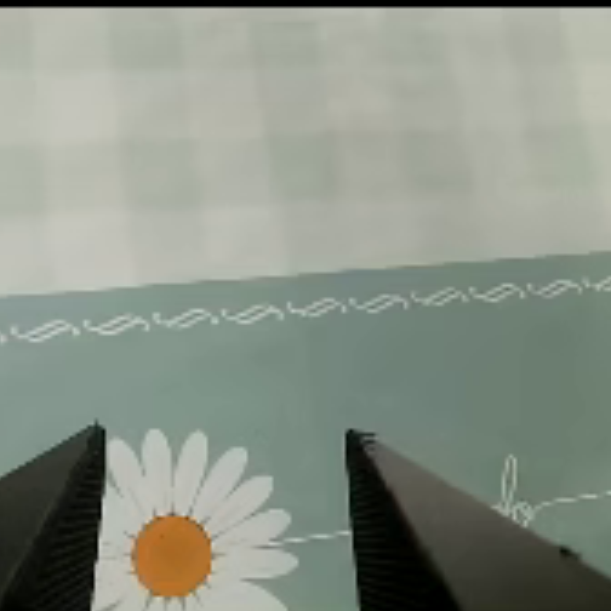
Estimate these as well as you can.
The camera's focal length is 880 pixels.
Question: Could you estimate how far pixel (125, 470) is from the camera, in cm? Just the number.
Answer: 40.9

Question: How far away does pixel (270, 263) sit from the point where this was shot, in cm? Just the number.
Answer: 45.4

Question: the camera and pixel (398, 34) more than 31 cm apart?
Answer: yes

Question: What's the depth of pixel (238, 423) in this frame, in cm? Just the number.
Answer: 43.0

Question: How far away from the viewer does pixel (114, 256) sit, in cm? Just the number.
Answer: 43.3

